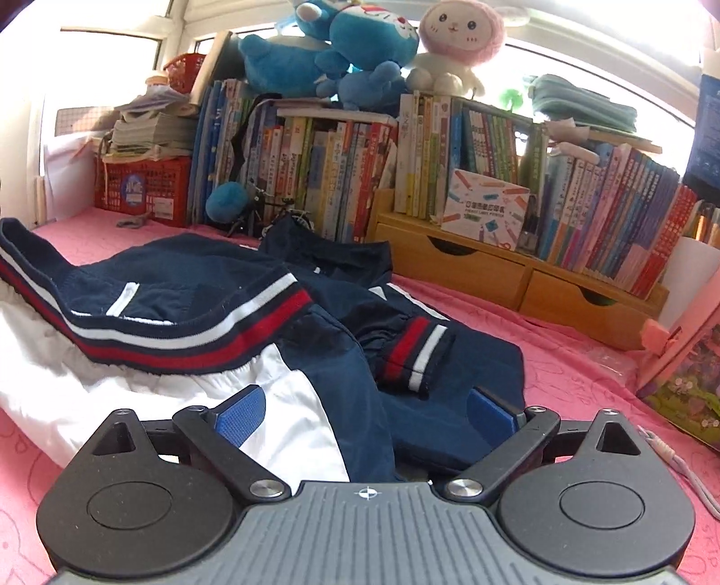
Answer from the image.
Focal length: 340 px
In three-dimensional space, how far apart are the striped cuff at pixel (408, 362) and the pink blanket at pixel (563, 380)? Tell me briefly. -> Just about 20.2 centimetres.
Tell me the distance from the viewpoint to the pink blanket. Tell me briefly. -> I'd say 33.0 centimetres.
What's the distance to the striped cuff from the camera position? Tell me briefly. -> Roughly 26.8 centimetres.
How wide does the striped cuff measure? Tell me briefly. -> Just about 3.9 centimetres.
